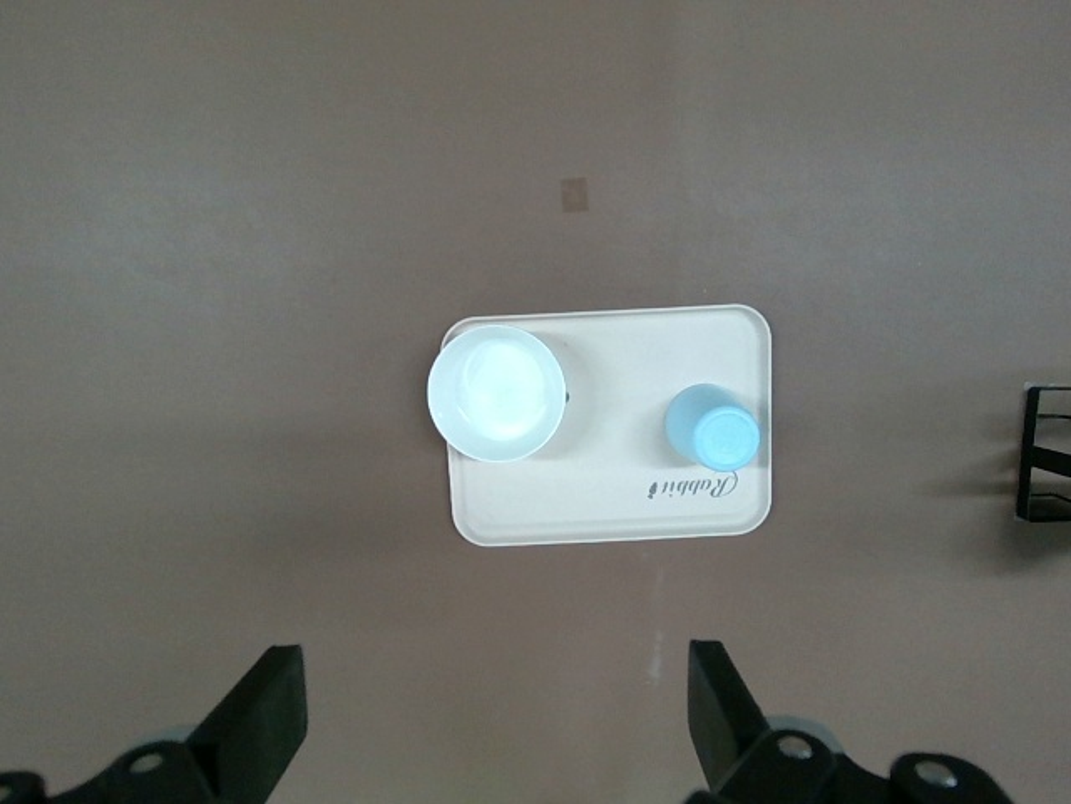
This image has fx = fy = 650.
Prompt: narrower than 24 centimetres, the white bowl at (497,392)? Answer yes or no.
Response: Yes

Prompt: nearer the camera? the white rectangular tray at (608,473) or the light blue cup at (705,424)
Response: light blue cup

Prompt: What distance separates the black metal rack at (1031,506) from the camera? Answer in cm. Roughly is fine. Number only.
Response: 62

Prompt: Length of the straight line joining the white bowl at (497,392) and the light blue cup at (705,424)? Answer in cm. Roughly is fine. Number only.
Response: 19

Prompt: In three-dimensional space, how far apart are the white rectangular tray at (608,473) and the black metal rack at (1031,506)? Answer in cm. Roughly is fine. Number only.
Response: 41

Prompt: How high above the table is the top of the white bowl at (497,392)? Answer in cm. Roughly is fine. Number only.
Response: 4

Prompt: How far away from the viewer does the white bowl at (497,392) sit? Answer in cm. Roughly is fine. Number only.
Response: 59

